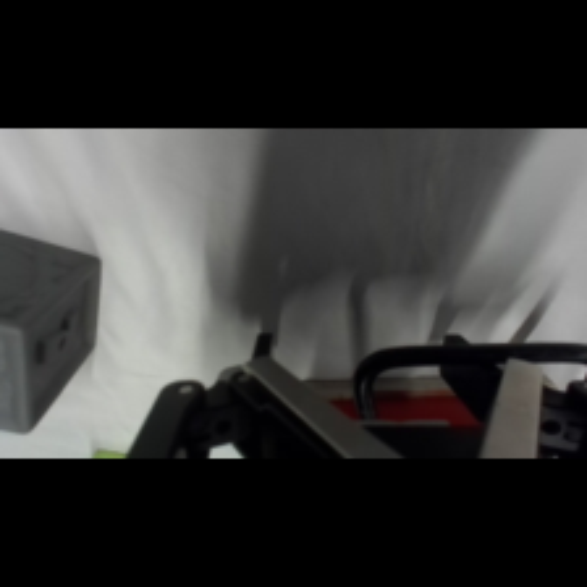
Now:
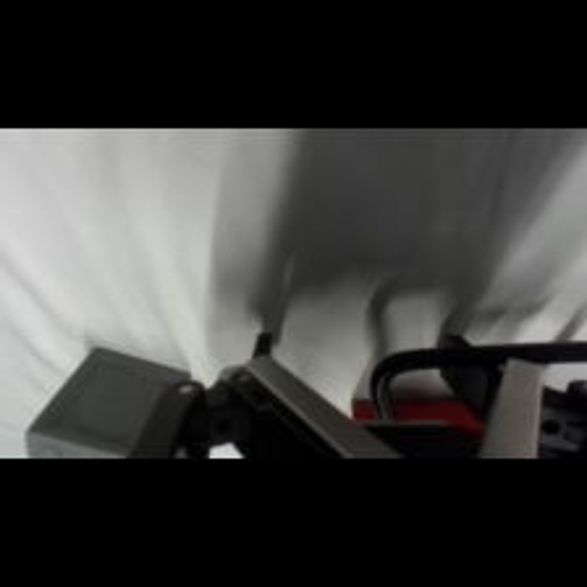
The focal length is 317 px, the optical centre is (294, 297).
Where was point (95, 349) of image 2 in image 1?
out of view
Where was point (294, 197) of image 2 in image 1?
out of view
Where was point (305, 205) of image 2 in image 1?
out of view
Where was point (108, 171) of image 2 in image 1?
out of view
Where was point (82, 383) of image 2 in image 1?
out of view
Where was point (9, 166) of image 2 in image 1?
out of view
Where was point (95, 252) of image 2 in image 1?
out of view
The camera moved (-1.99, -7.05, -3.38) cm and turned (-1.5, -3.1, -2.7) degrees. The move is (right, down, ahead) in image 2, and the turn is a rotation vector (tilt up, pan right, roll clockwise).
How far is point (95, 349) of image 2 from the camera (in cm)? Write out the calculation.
Same point in image 1: out of view, so can't triangulate
Depth by eye ≈ 17.5 cm
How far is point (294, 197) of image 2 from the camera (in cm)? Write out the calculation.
Same point in image 1: out of view, so can't triangulate
Depth by eye ≈ 12.7 cm
